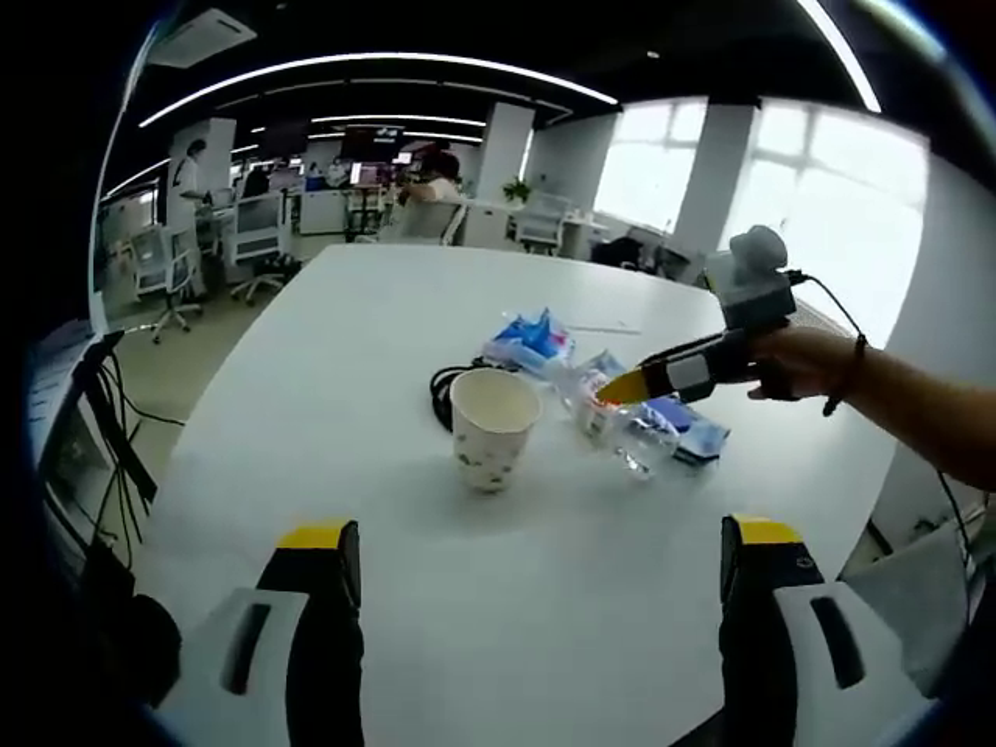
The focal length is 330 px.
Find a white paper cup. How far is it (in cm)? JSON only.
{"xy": [495, 431], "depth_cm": 21.2}
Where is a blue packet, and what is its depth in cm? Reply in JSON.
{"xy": [690, 433], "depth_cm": 37.7}
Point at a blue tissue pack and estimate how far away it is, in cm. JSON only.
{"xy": [529, 340], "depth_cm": 44.2}
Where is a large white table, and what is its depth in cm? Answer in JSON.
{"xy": [358, 312], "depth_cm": 48.2}
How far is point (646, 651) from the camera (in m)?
0.16
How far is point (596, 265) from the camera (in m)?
1.16
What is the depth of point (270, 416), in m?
0.26
